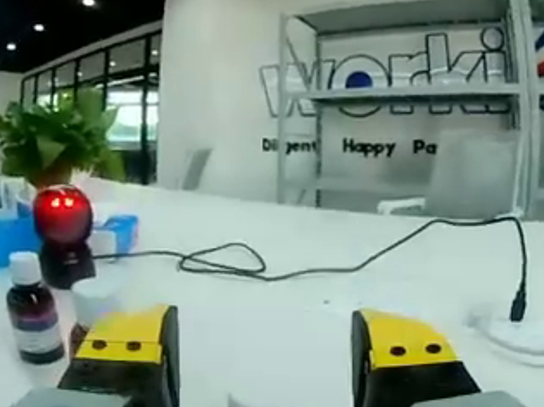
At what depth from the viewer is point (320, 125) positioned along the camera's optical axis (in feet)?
8.643

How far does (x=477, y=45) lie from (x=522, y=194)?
116.5cm

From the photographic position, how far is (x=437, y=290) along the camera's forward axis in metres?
0.459

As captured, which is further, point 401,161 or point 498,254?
point 401,161

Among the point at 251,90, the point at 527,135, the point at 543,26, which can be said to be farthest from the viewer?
the point at 251,90

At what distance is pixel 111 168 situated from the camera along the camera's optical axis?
0.850 meters

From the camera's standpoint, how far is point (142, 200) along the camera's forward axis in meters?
1.155

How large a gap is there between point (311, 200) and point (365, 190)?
1.415ft

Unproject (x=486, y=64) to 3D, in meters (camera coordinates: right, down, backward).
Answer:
(1.465, -0.883, -2.048)

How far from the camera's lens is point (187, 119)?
3139 mm

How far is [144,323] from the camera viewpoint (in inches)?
3.57

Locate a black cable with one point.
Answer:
(366, 261)

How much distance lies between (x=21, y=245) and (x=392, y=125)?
7.849 ft

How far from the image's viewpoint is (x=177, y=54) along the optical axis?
3131mm

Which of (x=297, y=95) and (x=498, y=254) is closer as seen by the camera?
(x=498, y=254)

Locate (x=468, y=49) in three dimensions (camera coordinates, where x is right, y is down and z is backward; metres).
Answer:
(1.363, -1.006, -2.086)

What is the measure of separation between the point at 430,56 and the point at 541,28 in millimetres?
875

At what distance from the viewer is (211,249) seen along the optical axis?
663 mm
